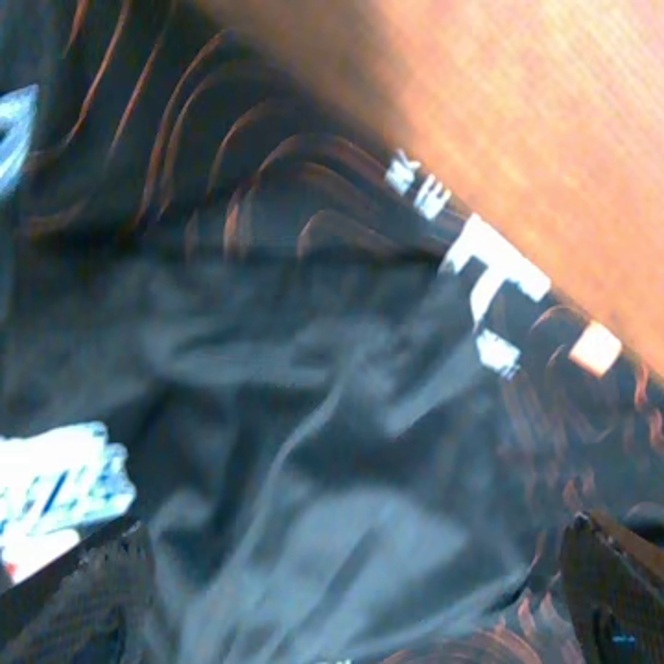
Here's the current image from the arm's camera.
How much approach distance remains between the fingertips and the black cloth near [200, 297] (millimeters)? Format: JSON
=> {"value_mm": 106}
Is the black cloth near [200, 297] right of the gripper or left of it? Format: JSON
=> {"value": "left"}
